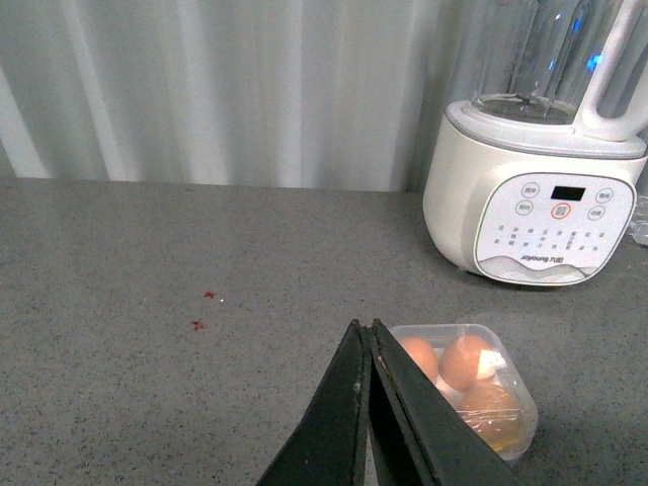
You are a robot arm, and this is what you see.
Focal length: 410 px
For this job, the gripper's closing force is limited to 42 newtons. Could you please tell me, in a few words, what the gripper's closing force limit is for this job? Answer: 42 newtons.
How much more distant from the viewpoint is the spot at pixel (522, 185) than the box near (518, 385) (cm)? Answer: 10.1 centimeters.
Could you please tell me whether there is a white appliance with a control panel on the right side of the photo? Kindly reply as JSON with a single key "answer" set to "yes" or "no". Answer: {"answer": "yes"}
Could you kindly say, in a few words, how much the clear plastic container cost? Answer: Sorry, the photo can't tell.
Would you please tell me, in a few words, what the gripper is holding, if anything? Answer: Nothing, as far as visible.
